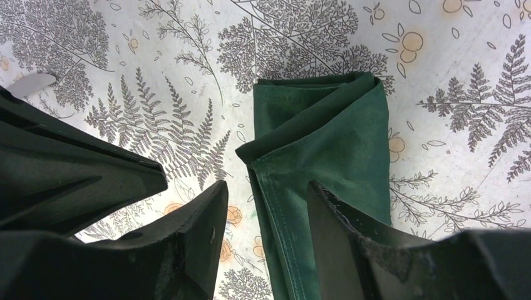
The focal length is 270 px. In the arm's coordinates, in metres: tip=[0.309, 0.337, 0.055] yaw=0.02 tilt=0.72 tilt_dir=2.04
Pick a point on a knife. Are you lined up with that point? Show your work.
Knife: at (34, 82)
Spot straight below the gripper: (276, 177)
Error right in the image ≈ -0.272 m
Error up in the image ≈ 0.060 m
Image right, in the arm's axes = (cos(yaw), sin(yaw)) = (cos(0.02), sin(0.02)) = (1.000, 0.020)
Image up, in the arm's axes = (-sin(yaw), cos(yaw)) = (-0.020, 1.000)
Move = error right × image right + error up × image up = -0.272 × (1.000, 0.020) + 0.060 × (-0.020, 1.000) = (-0.273, 0.055) m
New position = tip + move = (0.309, 0.337) + (-0.273, 0.055) = (0.036, 0.392) m
Distance to move = √((-0.273)² + 0.055²) = 0.278 m
Lined up (within 0.02 m)? 0.278 ≥ 0.02, so no
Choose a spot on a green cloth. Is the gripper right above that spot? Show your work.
Green cloth: at (321, 115)
Spot straight below the gripper: (276, 177)
Error right in the image ≈ 0.025 m
Error up in the image ≈ 0.037 m
Image right, in the arm's axes = (cos(yaw), sin(yaw)) = (cos(0.02), sin(0.02)) = (1.000, 0.020)
Image up, in the arm's axes = (-sin(yaw), cos(yaw)) = (-0.020, 1.000)
Move = error right × image right + error up × image up = 0.025 × (1.000, 0.020) + 0.037 × (-0.020, 1.000) = (0.024, 0.037) m
New position = tip + move = (0.309, 0.337) + (0.024, 0.037) = (0.333, 0.374) m
Distance to move = √(0.024² + 0.037²) = 0.044 m
Lined up (within 0.02 m)? 0.044 ≥ 0.02, so no
